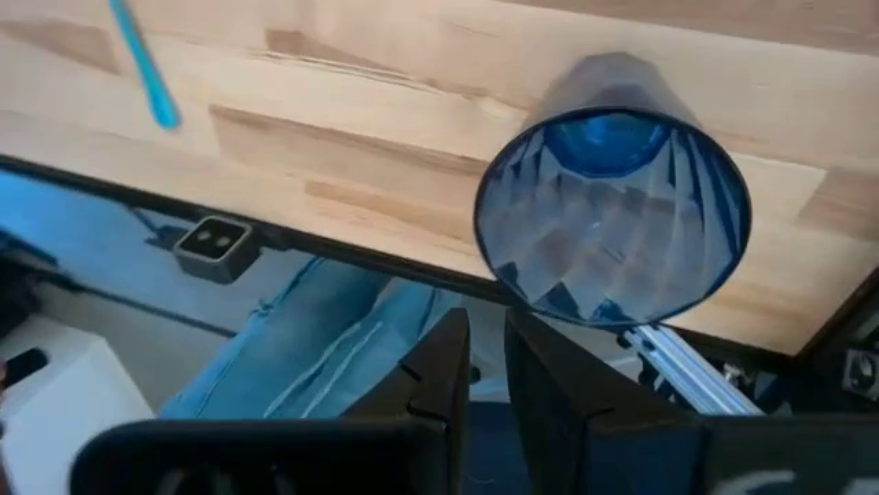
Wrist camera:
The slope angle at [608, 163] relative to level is 13 degrees.
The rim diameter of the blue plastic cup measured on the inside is 8 cm.
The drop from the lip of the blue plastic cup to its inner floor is 11 cm.
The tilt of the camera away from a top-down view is 42 degrees.
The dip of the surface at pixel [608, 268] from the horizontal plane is 86 degrees.
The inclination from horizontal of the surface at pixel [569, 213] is 88 degrees.
